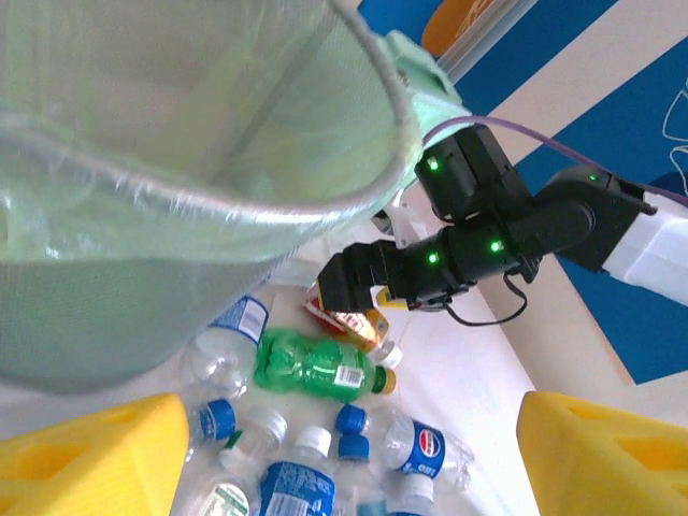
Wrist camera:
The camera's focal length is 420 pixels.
Tell me the distance from the viewpoint to the point at [171, 113]. -> 36.7 centimetres
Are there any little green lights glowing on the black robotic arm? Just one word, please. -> Yes
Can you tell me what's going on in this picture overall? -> A number of plastic bottles, including a green one and several clear ones, lie together beneath a black robotic arm with glowing green lights. A mesh bin lined with a translucent greenish bag fills the upper left, and yellow gripper fingers poke in at the lower corners. The background has blue and pale areas.
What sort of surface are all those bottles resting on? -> A plain white surface
